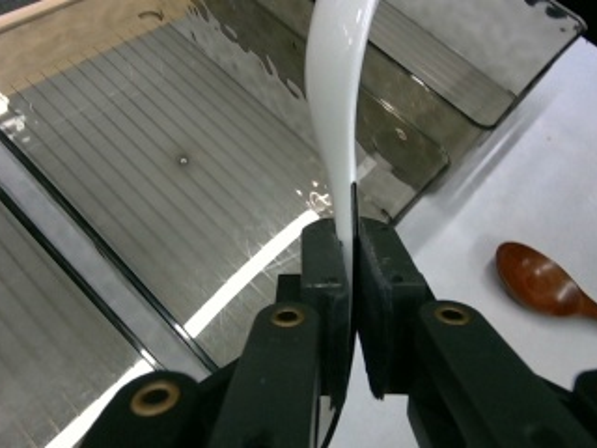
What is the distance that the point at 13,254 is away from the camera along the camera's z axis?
8.79 inches

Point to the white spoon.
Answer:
[334, 103]

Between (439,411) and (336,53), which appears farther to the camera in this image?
(336,53)

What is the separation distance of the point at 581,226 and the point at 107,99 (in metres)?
0.355

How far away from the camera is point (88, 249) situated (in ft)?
0.757

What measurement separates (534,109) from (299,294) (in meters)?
0.351

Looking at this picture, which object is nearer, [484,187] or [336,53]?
[336,53]

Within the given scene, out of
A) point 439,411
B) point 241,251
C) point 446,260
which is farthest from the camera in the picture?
point 446,260

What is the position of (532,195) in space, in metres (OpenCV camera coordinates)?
(0.179, -0.022, 0.302)

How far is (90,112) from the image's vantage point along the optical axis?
272 mm

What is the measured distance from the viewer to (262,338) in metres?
0.066

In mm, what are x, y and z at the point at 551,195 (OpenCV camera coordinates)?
(195, -22, 305)

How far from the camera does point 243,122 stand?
0.288 metres

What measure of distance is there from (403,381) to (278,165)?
214 millimetres

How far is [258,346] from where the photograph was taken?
2.51 inches

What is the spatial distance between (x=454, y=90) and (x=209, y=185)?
222 millimetres

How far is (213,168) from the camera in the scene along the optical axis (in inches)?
10.53

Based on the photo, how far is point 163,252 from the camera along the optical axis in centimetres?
23.6
